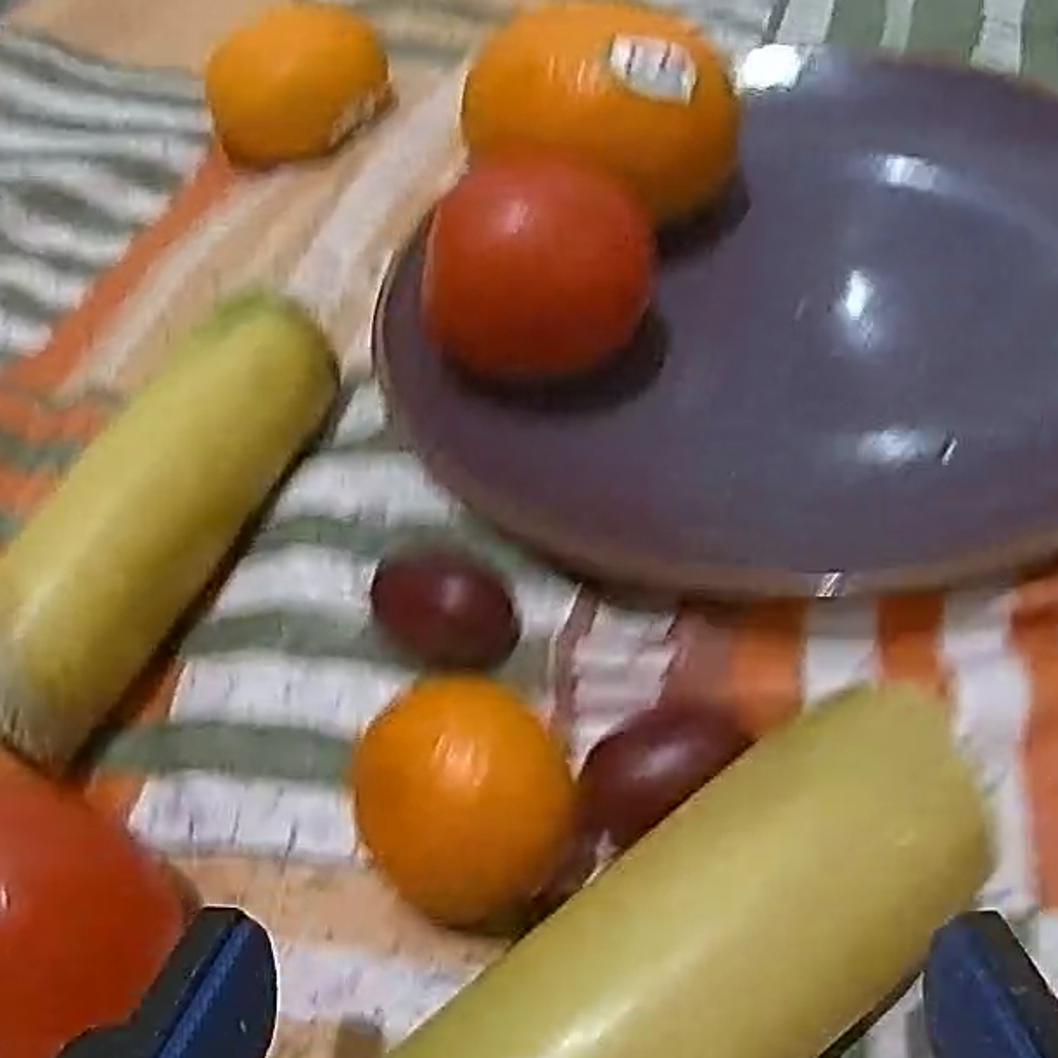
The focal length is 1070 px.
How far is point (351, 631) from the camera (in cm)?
19.0
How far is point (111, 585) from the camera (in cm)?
18.5
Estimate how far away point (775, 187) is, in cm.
25.1
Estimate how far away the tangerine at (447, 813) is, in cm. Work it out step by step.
Real span ≈ 3.1 cm
Endpoints: (382, 873), (544, 725)
Apparent span = sqrt((544 - 382)^2 + (873 - 725)^2) = 219 px
Distance = focal length * real span / apparent span = 1070 * 3.1 / 219 = 15.1 cm
